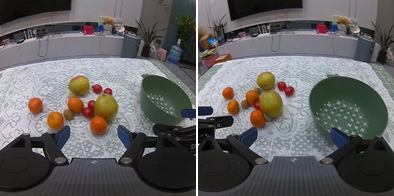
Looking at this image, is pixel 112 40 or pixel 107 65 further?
pixel 112 40

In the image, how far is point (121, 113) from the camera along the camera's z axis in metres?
0.335

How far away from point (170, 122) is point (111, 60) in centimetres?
46.4

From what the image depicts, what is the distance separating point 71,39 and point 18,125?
1.446 meters

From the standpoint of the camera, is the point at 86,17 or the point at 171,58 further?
the point at 171,58

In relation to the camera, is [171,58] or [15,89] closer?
[15,89]

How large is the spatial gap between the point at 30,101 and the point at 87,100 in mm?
180

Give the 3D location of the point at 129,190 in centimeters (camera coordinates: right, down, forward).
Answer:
(1.5, 4.2, 3.7)

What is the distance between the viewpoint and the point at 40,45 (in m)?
1.301

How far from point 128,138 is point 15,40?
2.022 m

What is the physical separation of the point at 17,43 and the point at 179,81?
1.941 meters

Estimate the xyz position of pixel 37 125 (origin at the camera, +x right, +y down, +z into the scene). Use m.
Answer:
(-0.166, 0.075, 0.273)

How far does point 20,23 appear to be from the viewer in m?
1.121

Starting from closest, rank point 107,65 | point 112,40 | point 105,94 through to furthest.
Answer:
point 105,94 → point 107,65 → point 112,40

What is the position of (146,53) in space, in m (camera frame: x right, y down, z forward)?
(0.909, -0.828, 1.851)

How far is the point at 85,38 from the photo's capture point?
4.679 ft

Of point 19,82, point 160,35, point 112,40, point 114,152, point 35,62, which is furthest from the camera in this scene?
point 160,35

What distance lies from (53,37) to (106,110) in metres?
1.529

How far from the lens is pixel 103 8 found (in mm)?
1356

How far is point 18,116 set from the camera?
280 millimetres

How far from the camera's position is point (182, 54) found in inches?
76.08

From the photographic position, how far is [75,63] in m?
0.537

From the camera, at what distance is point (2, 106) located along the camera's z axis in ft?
0.971
